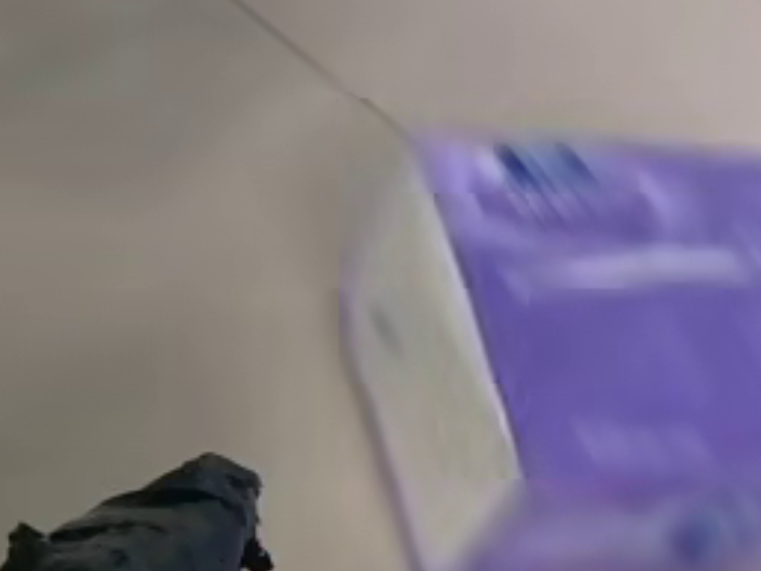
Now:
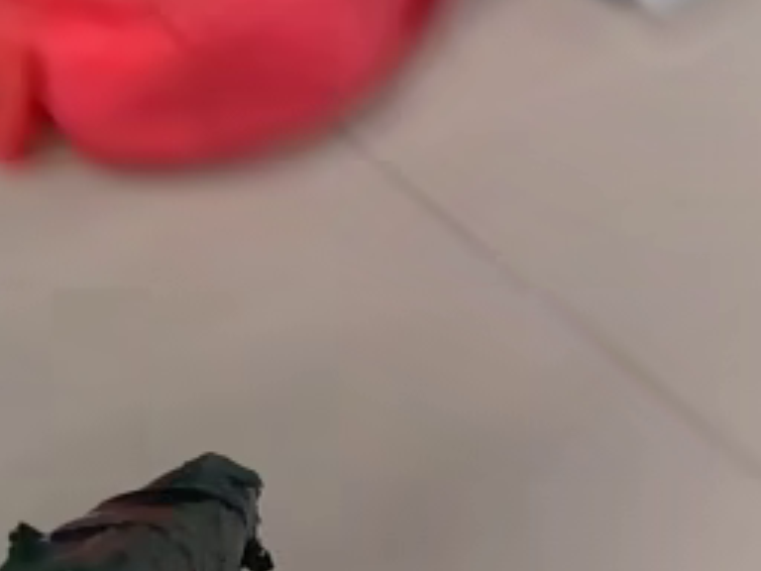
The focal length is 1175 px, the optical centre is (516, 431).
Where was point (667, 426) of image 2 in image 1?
[314, 105]
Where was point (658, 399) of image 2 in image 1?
[306, 82]
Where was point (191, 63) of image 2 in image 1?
out of view
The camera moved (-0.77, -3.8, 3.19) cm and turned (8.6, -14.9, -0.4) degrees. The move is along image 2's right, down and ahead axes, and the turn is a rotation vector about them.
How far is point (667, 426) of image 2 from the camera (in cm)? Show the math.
Match in image 1: (314, 105)
Lens distortion: small
With the camera's turn undone = (314, 105) rotated by (-8.6, 14.9, 0.4) degrees = (625, 292)
Shift in y = 292 − 426 = -134 px
Pixels from centre = 292 − 431 = -139 px
Depth = (focal length × move down − pixels from centre × move ahead) / shift = (1175 × (-3.8) − (-139) × 3.19) / (-134) = (-4465 − (-443.41)) / (-134) = -4021.59 / (-134) = 30.0 cm
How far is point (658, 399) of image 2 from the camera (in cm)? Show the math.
Match in image 1: (306, 82)
Lens distortion: small
With the camera's turn undone = (306, 82) rotated by (-8.6, 14.9, 0.4) degrees = (618, 271)
Shift in y = 271 − 399 = -128 px
Pixels from centre = 271 − 431 = -160 px
Depth = (focal length × move down − pixels from centre × move ahead) / shift = (1175 × (-3.8) − (-160) × 3.19) / (-128) = (-4465 − (-510.4)) / (-128) = -3954.6 / (-128) = 30.9 cm
